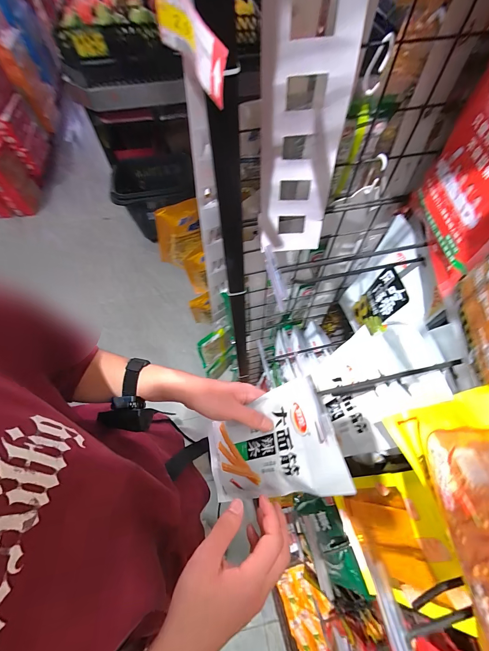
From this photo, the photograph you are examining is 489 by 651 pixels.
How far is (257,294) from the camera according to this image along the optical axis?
610mm

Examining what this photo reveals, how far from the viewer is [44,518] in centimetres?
22.7

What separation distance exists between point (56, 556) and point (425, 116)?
59.5 centimetres

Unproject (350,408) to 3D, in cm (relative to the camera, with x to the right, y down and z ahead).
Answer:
(13.8, 10.7, 36.6)

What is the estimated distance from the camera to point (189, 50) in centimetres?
22.6

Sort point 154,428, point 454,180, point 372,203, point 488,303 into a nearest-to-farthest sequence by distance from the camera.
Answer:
point 488,303 → point 454,180 → point 372,203 → point 154,428

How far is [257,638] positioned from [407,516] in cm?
117.7

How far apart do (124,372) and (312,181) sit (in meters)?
0.362

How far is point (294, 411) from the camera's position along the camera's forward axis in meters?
0.352

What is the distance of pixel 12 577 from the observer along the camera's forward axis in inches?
8.01

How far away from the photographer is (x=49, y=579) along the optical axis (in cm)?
21.9

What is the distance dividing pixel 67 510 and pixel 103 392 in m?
0.180

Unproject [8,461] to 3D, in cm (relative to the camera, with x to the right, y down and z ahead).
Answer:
(-17.0, 9.8, 20.8)

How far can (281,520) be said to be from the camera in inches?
13.08

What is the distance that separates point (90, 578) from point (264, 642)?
4.144 ft

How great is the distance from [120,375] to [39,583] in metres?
0.223

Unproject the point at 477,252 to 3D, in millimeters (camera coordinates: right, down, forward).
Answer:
(225, -71, 267)

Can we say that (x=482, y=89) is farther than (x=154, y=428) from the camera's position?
No

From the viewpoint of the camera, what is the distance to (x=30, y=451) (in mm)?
224

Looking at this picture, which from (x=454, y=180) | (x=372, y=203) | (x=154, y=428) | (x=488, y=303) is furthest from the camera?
(x=154, y=428)

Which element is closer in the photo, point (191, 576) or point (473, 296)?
point (473, 296)

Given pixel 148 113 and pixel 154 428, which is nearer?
pixel 154 428

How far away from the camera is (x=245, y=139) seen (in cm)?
35.3
